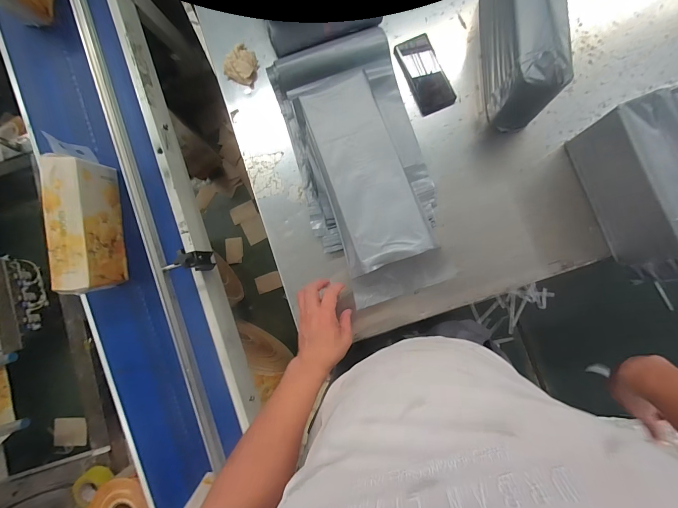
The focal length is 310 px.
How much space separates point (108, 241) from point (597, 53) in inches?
47.57

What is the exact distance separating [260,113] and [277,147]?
9.4cm

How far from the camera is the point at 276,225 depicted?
2.182 ft

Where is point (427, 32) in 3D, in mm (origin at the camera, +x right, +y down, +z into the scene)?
(193, -485, 668)

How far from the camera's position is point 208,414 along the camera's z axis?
29.60 inches

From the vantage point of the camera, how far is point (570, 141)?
61.5 centimetres

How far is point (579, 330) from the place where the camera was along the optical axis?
1390mm

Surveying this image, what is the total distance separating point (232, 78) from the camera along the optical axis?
692mm

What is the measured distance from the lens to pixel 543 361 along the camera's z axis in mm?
1374

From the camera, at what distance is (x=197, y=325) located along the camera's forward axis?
31.17 inches

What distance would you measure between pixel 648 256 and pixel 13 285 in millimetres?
2137

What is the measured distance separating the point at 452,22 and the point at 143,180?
81.9 cm

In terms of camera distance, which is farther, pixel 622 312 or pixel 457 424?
pixel 622 312

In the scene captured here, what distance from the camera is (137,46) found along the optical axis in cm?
85.5

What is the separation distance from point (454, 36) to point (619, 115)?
368 millimetres

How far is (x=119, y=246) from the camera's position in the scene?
81.4 centimetres

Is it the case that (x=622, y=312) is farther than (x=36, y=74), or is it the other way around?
(x=622, y=312)

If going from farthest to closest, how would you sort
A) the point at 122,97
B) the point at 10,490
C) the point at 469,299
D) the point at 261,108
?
the point at 10,490
the point at 122,97
the point at 261,108
the point at 469,299

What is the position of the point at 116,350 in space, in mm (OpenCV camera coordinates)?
(-624, 269, 857)

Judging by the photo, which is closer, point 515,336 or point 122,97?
point 122,97

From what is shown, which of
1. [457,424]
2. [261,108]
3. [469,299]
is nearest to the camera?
[457,424]

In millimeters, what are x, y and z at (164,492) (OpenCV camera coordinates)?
(-485, 664, 850)

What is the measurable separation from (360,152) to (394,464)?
1.538 feet
